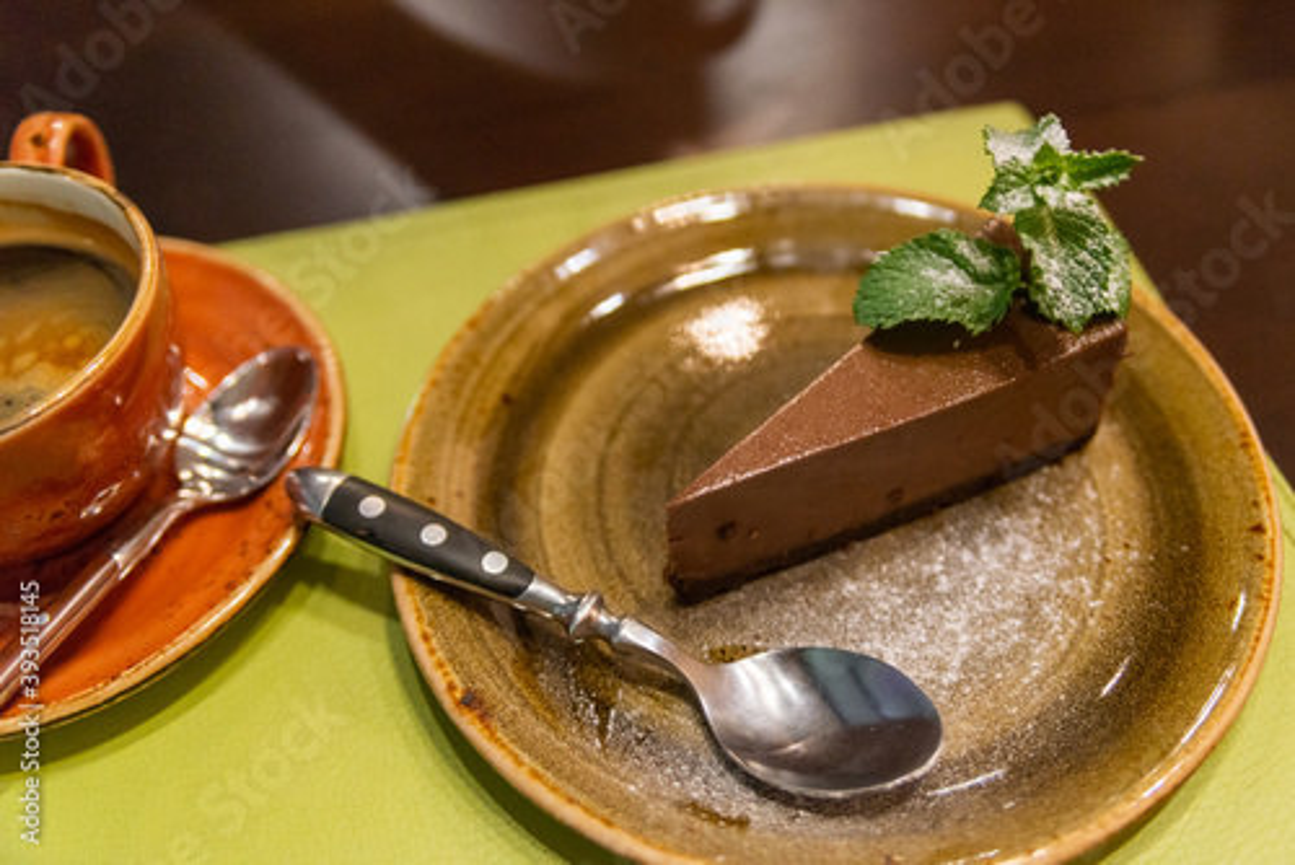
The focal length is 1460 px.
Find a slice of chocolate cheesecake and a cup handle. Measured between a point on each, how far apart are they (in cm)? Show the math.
Slice of chocolate cheesecake: pixel (889, 444), depth ≈ 31.3 cm
Cup handle: pixel (63, 143), depth ≈ 31.5 cm
Difference in the image plane ≈ 19.0 cm
Depth difference = 31.5 - 31.3 = 0.2 cm
Straight-line distance = sqrt(difference in the image plane^2 + depth difference^2) = sqrt(19.0^2 + 0.2^2) = 19.0 cm
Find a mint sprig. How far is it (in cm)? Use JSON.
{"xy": [1042, 229], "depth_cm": 31.3}
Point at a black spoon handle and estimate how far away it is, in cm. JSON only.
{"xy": [407, 532], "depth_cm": 29.3}
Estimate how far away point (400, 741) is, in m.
0.29
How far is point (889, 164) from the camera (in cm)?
40.0
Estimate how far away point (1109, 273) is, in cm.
31.1
